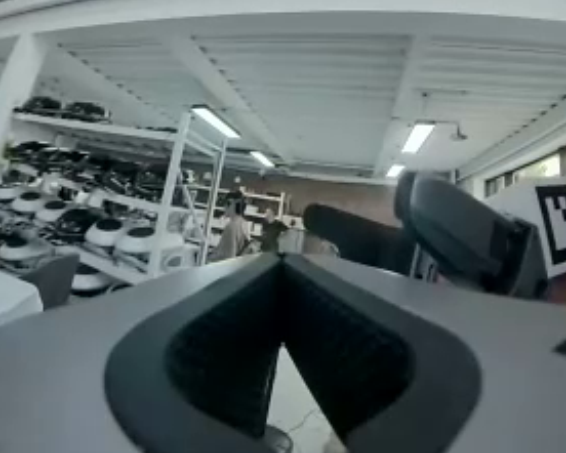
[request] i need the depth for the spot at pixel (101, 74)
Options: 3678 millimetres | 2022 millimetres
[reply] 3678 millimetres
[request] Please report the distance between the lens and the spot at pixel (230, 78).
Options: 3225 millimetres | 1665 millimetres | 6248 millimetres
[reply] 3225 millimetres
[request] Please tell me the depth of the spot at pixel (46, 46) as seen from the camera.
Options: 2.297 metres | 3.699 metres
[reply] 2.297 metres
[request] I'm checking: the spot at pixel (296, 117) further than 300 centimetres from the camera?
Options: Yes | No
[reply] Yes
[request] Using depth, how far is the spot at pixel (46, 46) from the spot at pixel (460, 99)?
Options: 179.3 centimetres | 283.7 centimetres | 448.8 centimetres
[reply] 448.8 centimetres
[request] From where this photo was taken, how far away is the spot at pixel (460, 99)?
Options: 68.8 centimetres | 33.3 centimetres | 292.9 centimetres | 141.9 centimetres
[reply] 292.9 centimetres
